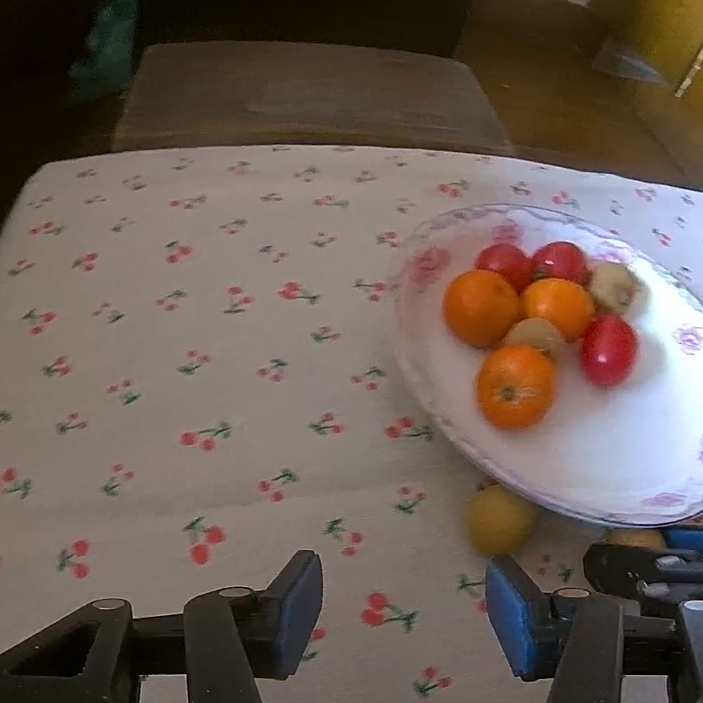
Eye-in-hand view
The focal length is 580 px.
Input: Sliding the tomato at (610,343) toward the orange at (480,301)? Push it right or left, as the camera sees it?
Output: left
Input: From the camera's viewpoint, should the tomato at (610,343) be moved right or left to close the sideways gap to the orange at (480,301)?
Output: left
